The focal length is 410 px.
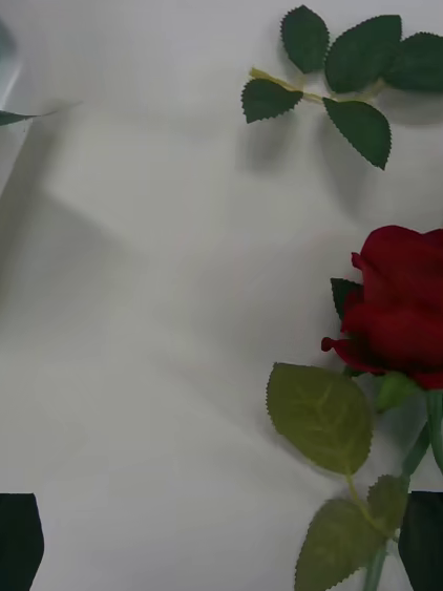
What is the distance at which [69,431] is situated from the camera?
0.210 m

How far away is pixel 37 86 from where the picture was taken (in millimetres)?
229

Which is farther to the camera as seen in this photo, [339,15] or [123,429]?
[339,15]

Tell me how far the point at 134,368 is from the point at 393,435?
13.8 centimetres

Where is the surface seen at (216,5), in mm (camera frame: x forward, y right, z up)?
(238, -3, 168)

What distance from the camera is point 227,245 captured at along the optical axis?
8.71 inches

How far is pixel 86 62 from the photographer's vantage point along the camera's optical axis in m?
0.234

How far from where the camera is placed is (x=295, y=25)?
0.753ft

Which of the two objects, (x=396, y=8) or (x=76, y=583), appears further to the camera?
(x=396, y=8)

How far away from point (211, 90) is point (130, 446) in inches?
7.79

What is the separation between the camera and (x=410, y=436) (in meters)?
0.209

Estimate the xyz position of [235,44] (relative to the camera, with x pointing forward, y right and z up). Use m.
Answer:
(0.235, 0.008, 0.143)

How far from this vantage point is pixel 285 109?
19.8 centimetres

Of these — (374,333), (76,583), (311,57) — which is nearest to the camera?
(374,333)

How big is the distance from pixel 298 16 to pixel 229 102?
0.063 metres

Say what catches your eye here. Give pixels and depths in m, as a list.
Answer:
- red rose (421, 310): 0.145 m

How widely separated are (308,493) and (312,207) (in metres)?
0.150

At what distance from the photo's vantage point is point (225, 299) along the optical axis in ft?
0.714
